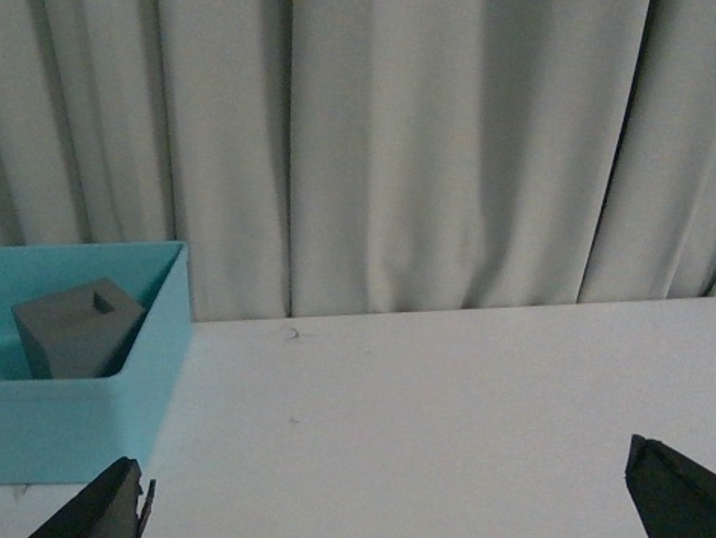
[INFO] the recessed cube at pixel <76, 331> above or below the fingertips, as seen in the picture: Above.
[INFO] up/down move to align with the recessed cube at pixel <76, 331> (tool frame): Down 18.0 cm.
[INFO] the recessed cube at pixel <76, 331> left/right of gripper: Left.
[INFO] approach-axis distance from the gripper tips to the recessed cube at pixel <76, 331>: 34.8 cm.
